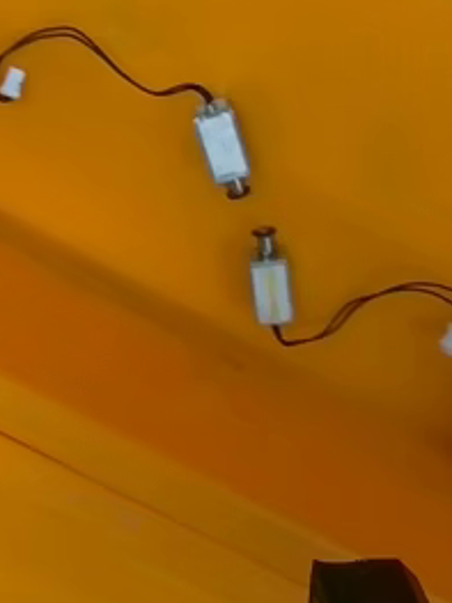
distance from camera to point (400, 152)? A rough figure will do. 26 centimeters
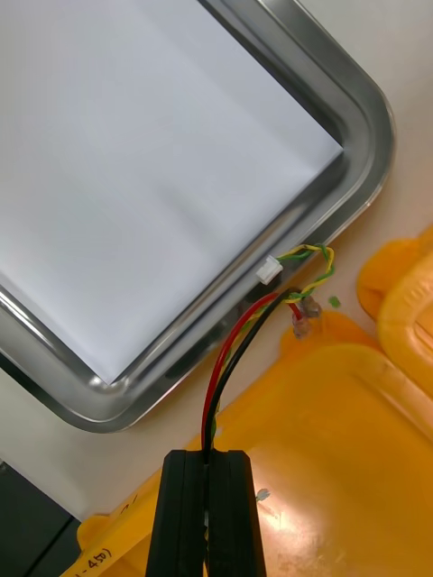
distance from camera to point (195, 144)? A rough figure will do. 20 centimeters
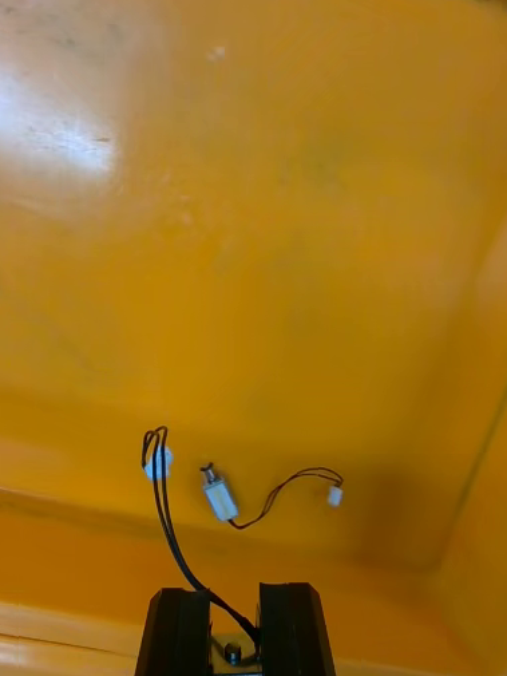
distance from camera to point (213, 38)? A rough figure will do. 21 centimeters
